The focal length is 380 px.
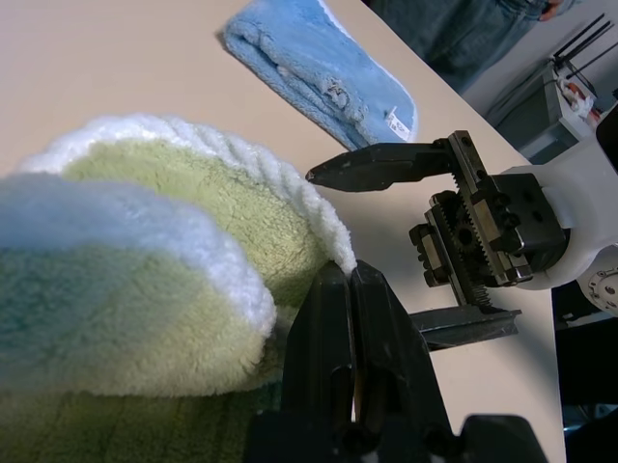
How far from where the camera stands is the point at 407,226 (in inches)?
12.03

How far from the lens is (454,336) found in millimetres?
153

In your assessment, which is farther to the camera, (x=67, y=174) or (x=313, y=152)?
(x=313, y=152)

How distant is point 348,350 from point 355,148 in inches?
10.08

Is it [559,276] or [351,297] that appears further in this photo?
[559,276]

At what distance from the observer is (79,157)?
101 mm

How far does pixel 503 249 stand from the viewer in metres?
0.166

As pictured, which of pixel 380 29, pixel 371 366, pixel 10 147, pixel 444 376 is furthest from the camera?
pixel 380 29

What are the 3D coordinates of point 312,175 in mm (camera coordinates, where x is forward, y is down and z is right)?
(175, -27, 1)

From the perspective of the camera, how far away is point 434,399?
0.229 ft

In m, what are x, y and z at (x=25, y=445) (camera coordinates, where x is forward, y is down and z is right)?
(0.082, 0.046, -0.063)

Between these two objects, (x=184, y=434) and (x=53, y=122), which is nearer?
(x=184, y=434)

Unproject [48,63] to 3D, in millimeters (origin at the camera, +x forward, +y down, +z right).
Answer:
(198, -90, -139)

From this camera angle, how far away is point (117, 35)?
236mm

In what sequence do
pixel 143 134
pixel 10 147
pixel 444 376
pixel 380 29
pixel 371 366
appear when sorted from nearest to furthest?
pixel 371 366 → pixel 143 134 → pixel 10 147 → pixel 444 376 → pixel 380 29

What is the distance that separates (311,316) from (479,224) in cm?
11.9

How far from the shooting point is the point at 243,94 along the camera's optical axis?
10.95 inches

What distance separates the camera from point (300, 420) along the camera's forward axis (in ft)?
0.199

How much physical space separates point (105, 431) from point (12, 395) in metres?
0.021

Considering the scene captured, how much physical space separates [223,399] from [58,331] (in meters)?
0.043

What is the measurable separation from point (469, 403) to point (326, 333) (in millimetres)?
209

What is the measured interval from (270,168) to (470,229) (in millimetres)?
115

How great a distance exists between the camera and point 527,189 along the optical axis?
17.5 cm
